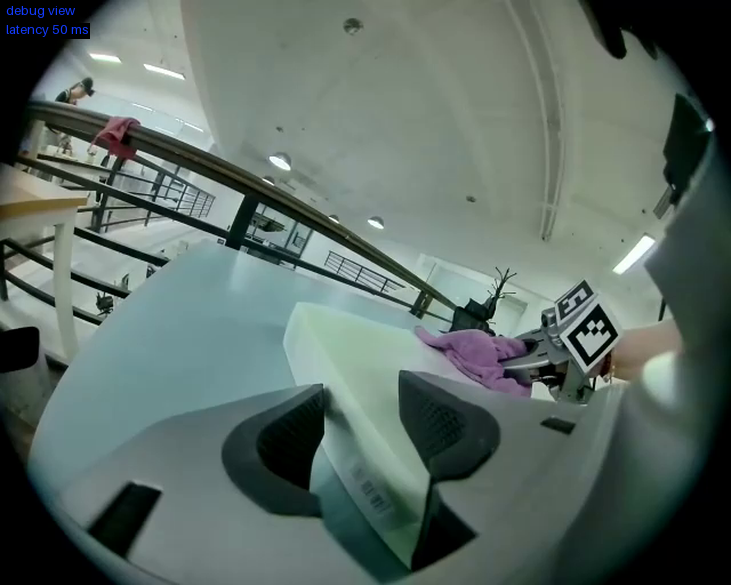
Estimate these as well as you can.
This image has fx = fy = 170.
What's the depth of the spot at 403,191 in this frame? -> 3.93m
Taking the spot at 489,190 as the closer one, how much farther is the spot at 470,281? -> 2.11m
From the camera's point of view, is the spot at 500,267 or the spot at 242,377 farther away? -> the spot at 500,267
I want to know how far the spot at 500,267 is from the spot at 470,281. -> 1.33m
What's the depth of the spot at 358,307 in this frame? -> 0.62m
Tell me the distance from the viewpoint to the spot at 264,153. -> 3.81m
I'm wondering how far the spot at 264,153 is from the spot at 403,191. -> 4.21m
